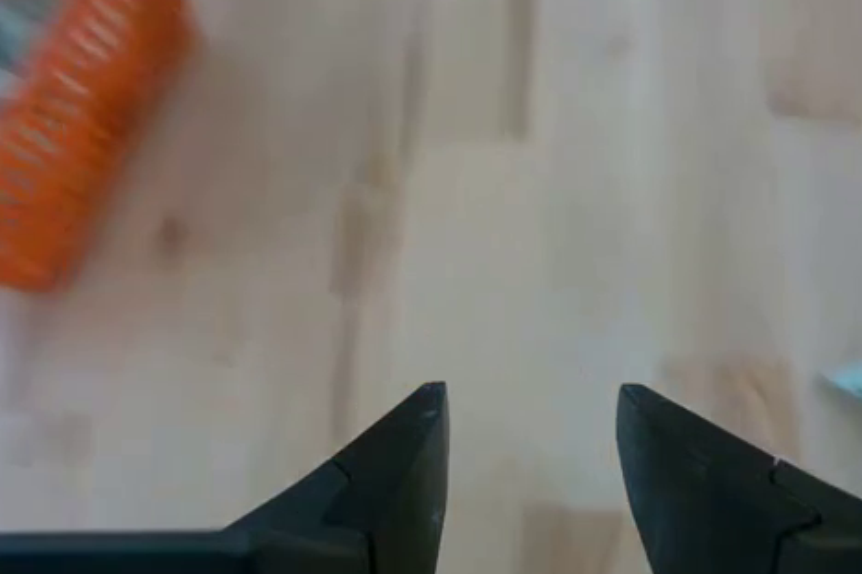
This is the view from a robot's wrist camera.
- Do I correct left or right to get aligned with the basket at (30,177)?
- left
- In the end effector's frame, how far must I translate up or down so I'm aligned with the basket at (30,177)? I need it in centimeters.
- 3 centimeters up
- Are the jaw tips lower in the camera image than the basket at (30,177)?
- yes
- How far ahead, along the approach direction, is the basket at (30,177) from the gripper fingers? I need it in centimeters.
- 9 centimeters
